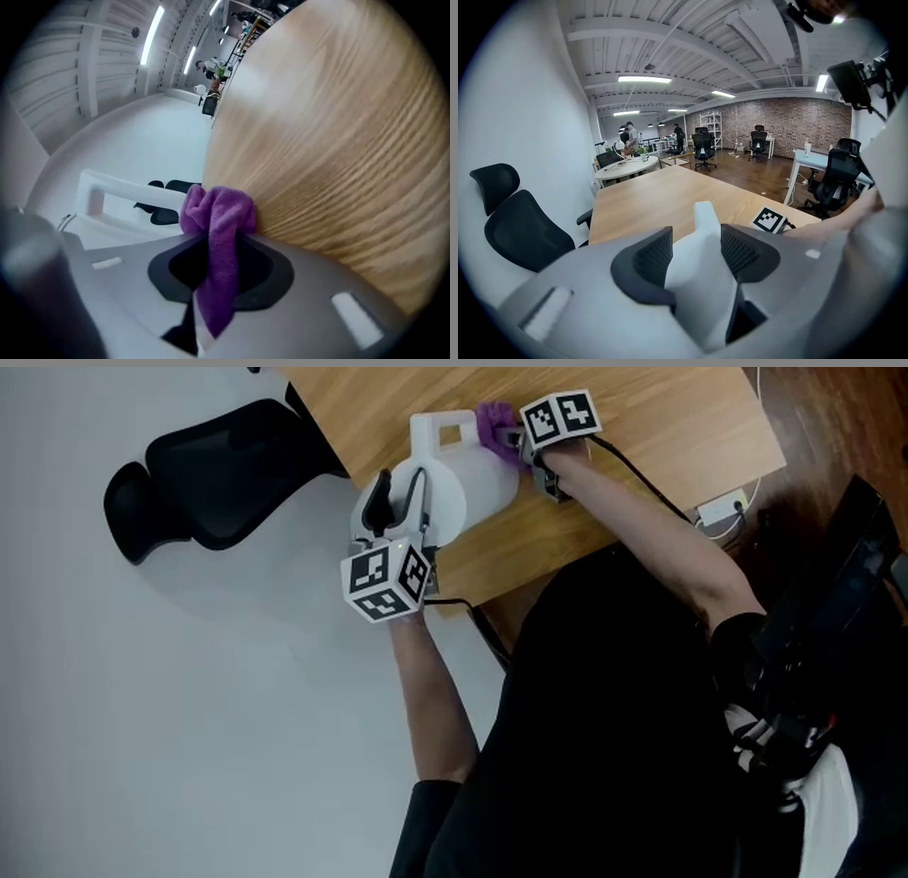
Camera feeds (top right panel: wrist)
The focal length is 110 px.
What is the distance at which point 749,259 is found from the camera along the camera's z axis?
0.058 meters
